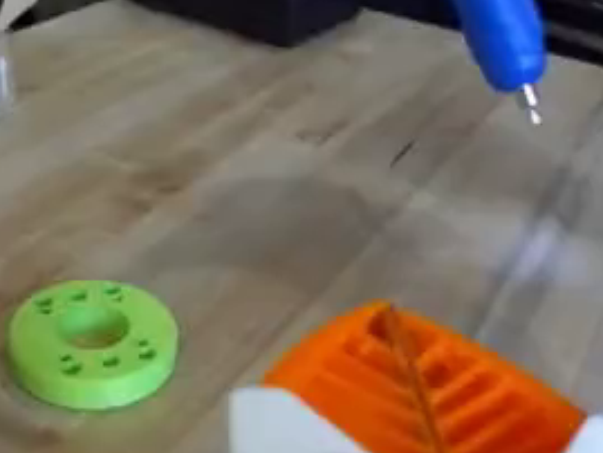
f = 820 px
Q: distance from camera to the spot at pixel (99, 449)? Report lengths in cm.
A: 36.7
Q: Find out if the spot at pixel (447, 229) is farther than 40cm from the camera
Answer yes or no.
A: Yes
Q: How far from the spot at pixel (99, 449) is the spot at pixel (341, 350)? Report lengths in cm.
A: 25.2
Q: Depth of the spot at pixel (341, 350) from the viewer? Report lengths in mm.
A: 151
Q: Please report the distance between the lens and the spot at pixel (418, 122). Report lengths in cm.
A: 75.0
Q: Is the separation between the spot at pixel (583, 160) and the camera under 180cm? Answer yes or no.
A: Yes
